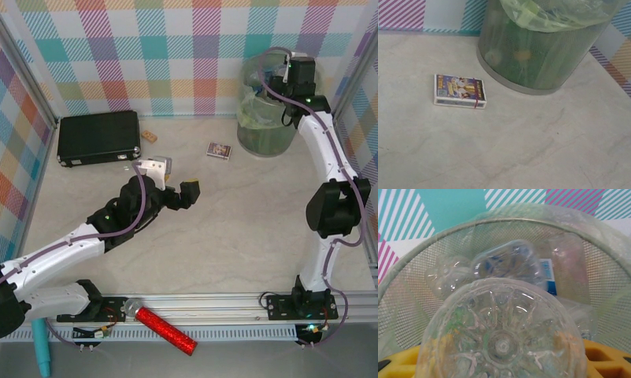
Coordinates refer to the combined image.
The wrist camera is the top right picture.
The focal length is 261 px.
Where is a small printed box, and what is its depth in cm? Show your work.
Pixel: (459, 91)
Endpoints: (433, 89), (484, 93)
Apparent span = √((484 − 433)² + (93 − 89)²) = 51 px
True span ≈ 8.6 cm
Distance = focal length × true span / apparent span = 261 × 8.6 / 51 = 44.0 cm
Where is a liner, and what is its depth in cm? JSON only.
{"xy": [544, 11], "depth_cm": 39.3}
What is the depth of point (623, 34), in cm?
76.6
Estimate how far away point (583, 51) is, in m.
0.489
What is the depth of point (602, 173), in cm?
46.5
